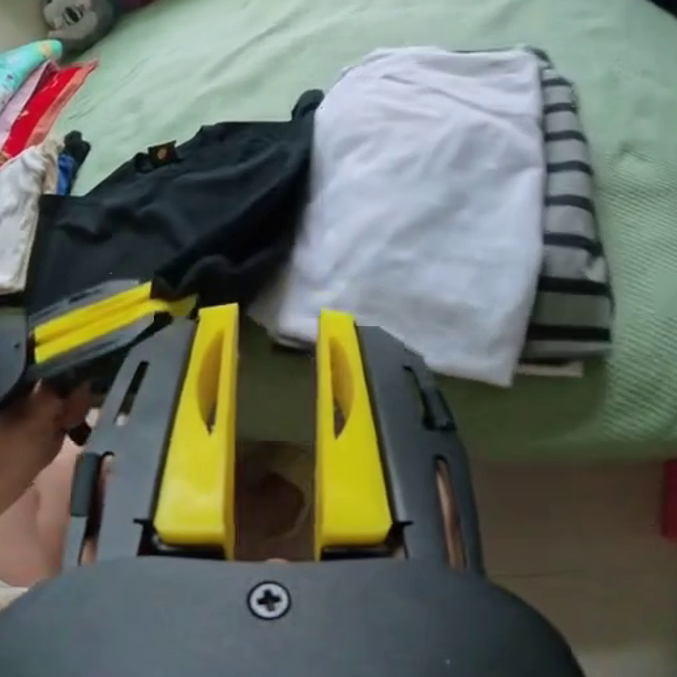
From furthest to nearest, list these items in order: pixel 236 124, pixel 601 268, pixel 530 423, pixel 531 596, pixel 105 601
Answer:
pixel 531 596 → pixel 236 124 → pixel 530 423 → pixel 601 268 → pixel 105 601

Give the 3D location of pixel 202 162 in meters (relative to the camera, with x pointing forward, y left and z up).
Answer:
(0.486, 0.200, 0.268)

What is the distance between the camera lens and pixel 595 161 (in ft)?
1.085

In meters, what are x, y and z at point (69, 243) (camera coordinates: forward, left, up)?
(0.517, 0.473, 0.168)

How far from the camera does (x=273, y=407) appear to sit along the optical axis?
0.375 meters

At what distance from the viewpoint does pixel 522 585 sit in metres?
0.607

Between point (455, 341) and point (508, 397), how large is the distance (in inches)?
3.27

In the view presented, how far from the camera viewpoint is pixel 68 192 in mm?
574

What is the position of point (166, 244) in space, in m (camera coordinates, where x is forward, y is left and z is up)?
(0.455, 0.236, 0.130)

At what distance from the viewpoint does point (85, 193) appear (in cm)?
56.9

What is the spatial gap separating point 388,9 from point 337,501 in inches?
33.12

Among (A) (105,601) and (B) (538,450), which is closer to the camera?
(A) (105,601)

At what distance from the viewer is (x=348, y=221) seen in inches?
12.11

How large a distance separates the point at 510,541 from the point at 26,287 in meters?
1.066

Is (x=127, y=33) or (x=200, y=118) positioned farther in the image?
(x=127, y=33)

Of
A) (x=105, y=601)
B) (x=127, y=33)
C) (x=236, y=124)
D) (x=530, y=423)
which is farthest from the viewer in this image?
(x=127, y=33)

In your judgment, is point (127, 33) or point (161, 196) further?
point (127, 33)

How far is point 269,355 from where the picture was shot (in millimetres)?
367

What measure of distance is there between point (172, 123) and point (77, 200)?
0.236 metres

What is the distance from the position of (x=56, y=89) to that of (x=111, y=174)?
32.85 inches

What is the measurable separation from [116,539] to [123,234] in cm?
57.3

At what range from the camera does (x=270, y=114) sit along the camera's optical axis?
489 millimetres

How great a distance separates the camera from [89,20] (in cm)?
96.1
